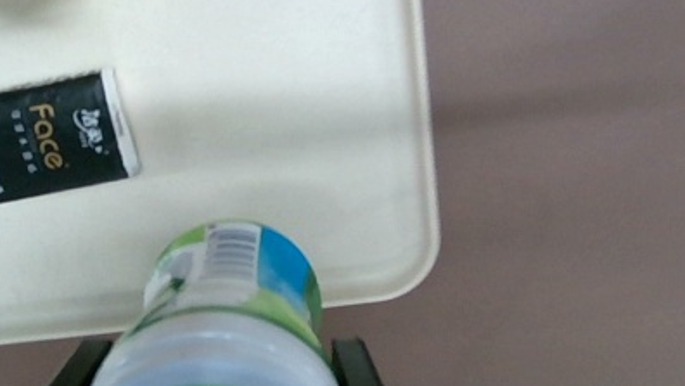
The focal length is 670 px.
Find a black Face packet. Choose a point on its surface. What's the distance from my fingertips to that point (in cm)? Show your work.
Where the fingertips would meet: at (227, 363), depth ≈ 15.5 cm
Black Face packet: at (51, 137), depth ≈ 31.6 cm
Forward = object depth - fingertip depth = 31.6 - 15.5 = 16.1 cm
Right of the fingertips ≈ -9.4 cm
Down from the fingertips ≈ -5.2 cm
Straight-line distance = √(forward² + right² + down²) = √(16.1² + (-9.4)² + (-5.2)²) = 19.4 cm
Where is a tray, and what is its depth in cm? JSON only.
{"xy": [255, 25], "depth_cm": 33.0}
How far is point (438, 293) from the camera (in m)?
0.366
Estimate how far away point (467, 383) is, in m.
0.379
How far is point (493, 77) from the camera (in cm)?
33.5
